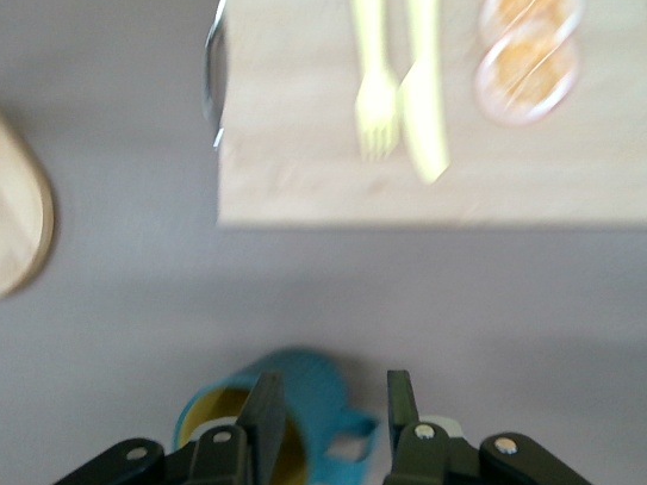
For the fingertips to be even with the handle at (216, 76), the arm must advance 0.210 metres.
The cup at (319, 416) is located 0.099 metres from the end effector's fingertips.
The arm's lateral step to align the jaws with the handle at (216, 76) is 0.101 metres left.
